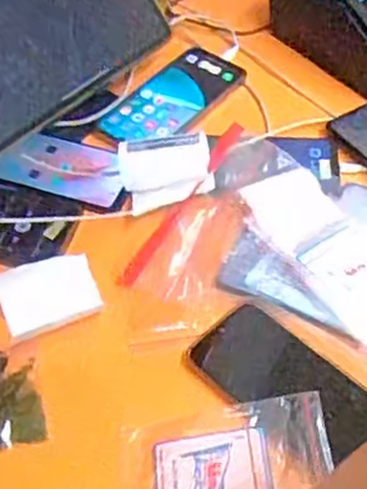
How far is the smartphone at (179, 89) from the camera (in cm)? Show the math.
Edge pixels: (116, 143), (219, 56)
Actual span parallel to the image plane ≈ 14.4 cm
Span in pixels = √((219 − 116)² + (143 − 56)²) = 135 px
Focal length ≈ 730 px
Depth = focal length × actual span / span in pixels = 730 × 14.4 / 135 = 77.9 cm
